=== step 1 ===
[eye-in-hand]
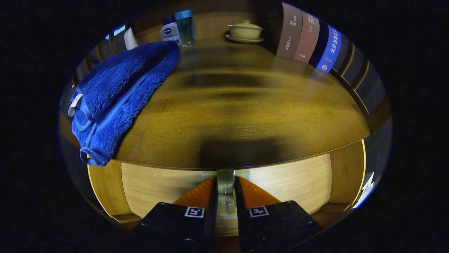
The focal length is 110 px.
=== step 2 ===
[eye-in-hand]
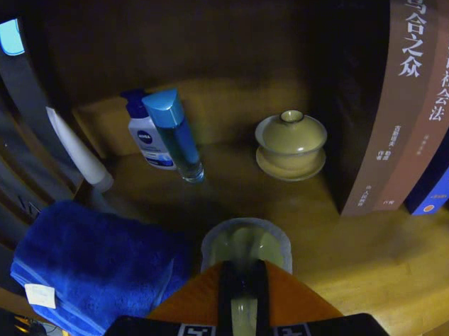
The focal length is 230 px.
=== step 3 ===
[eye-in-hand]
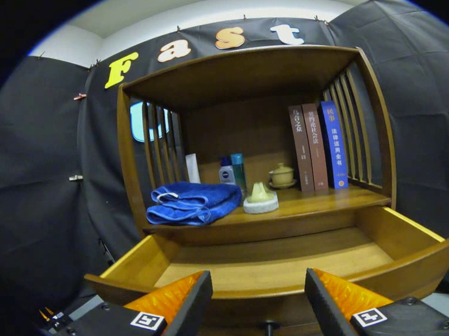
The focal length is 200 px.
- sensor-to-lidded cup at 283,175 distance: 22 inches
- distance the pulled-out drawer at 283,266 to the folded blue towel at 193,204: 9 inches
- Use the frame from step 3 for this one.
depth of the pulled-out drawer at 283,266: 13 inches
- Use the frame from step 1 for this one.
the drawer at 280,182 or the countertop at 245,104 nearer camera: The countertop
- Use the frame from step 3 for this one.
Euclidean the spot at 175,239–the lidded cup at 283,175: 14 inches
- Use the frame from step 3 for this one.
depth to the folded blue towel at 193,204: 16 inches
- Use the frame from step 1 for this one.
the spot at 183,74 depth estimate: 5 inches
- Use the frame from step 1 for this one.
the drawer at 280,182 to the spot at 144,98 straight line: 10 inches
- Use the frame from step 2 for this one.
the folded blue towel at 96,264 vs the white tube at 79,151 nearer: The folded blue towel
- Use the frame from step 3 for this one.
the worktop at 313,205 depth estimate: 14 inches
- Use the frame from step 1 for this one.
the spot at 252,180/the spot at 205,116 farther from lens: The spot at 252,180
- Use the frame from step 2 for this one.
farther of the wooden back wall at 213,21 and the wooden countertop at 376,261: The wooden back wall
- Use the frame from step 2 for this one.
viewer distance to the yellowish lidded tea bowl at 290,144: 9 inches
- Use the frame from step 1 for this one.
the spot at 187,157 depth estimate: 3 inches
